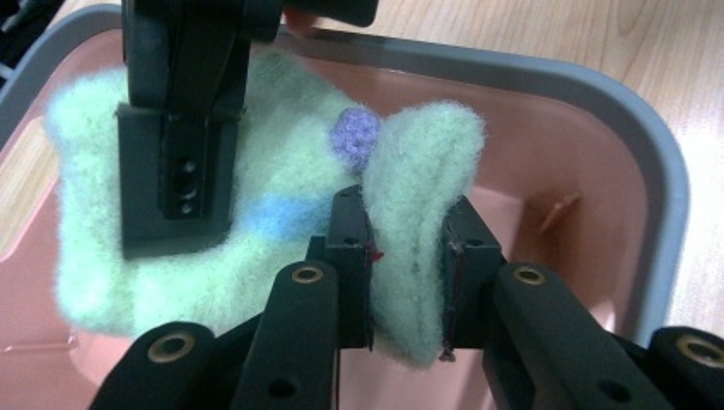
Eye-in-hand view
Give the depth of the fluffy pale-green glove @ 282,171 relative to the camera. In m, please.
That's 0.102 meters.
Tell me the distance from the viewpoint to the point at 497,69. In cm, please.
Estimated at 10.7 centimeters.
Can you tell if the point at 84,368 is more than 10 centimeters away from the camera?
Yep.
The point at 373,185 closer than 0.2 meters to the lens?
Yep.
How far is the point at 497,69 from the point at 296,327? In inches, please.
Best guess: 3.6 inches.
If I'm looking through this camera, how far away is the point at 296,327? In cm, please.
Maybe 5.7 centimeters.
